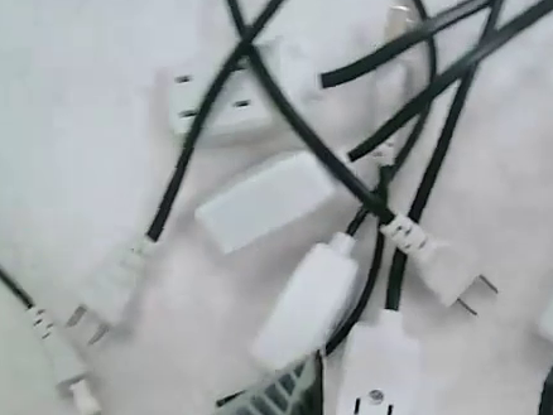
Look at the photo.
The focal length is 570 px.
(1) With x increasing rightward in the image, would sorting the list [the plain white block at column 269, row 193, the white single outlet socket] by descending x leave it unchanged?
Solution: No.
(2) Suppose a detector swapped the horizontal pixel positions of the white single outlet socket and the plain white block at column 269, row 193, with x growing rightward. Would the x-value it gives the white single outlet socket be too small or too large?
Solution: Too small.
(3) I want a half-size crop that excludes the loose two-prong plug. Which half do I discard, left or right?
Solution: Right.
